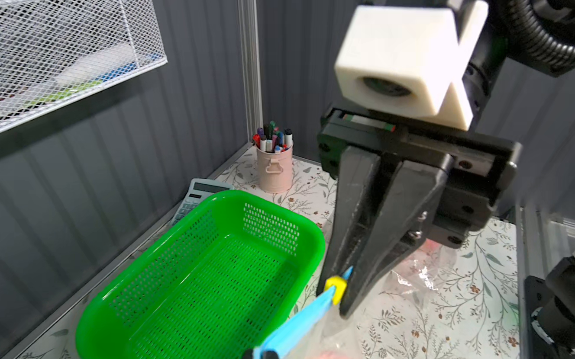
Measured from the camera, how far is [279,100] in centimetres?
89.1

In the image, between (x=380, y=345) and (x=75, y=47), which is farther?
(x=380, y=345)

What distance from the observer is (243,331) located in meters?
0.475

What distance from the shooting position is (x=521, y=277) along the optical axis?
585 millimetres

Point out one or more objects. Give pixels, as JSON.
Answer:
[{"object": "calculator", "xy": [202, 193]}]

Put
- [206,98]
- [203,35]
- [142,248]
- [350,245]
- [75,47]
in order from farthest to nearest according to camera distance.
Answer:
[206,98] → [203,35] → [142,248] → [75,47] → [350,245]

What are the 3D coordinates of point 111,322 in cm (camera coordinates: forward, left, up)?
(41.8, 27.5, -20.9)

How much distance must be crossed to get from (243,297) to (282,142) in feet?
1.127

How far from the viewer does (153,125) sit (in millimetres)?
617

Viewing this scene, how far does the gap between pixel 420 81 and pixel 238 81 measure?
2.716ft

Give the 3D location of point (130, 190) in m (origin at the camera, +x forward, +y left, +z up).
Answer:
(0.600, 0.340, -0.024)

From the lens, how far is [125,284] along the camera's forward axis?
43.8 centimetres

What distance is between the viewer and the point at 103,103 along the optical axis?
0.508 metres

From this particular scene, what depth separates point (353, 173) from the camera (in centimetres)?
15.4

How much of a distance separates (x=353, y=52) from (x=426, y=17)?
0.070 feet

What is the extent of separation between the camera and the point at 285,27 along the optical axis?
30.57 inches

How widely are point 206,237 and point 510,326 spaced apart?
0.561m

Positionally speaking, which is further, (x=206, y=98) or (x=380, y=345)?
(x=206, y=98)
